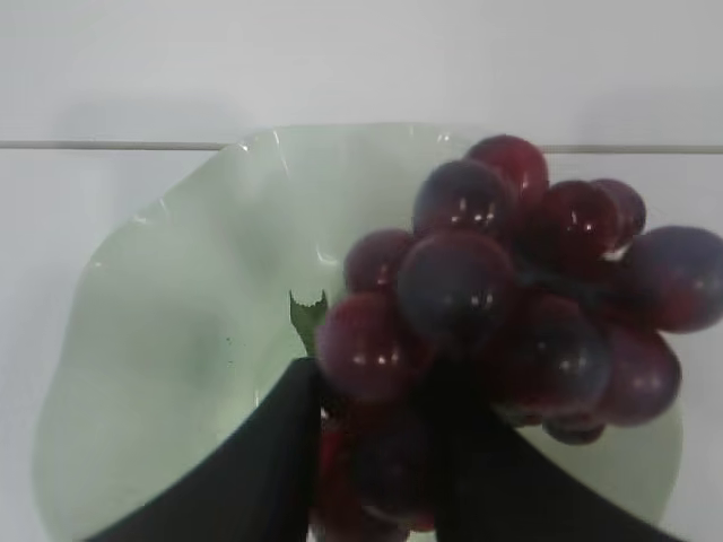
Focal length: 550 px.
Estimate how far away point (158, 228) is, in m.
0.224
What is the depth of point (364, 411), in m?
0.101
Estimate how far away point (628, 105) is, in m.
0.304
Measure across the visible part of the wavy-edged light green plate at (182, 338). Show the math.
Actual size: about 17.3 cm
Edge pixels: (35, 486), (357, 126)
Size in pixels = sqrt((357 - 35)^2 + (486 - 126)^2) = 483 px
